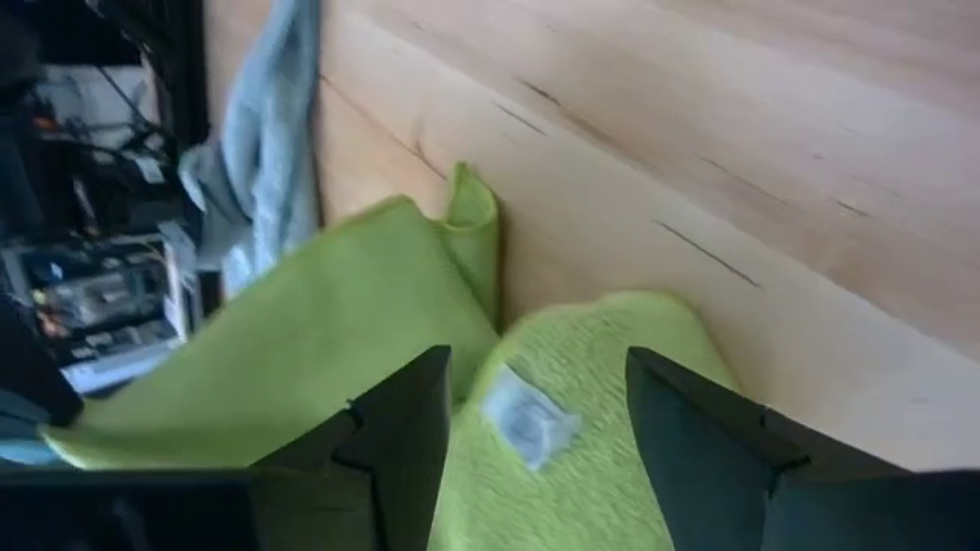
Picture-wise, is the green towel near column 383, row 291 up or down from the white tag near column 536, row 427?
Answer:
up
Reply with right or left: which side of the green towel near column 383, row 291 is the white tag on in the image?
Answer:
right
